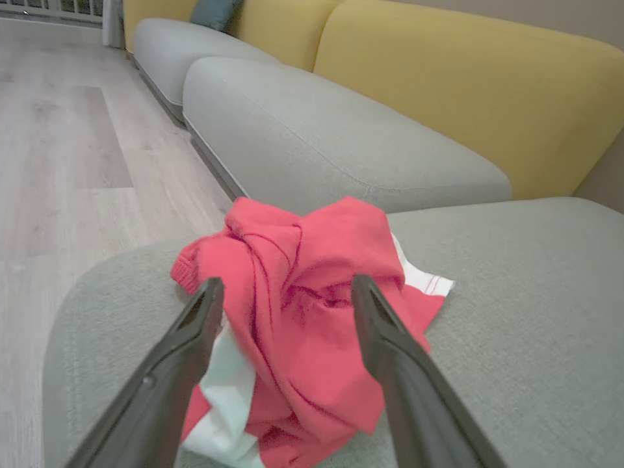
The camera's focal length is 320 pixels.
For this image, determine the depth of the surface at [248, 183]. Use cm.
90.5 cm.
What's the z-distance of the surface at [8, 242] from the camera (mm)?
715 mm.
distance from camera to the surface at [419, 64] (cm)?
110.8 cm.
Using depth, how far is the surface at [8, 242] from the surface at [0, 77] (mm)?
1681 mm.
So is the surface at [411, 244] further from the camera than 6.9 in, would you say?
Yes.
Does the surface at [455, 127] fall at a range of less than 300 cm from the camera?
Yes.
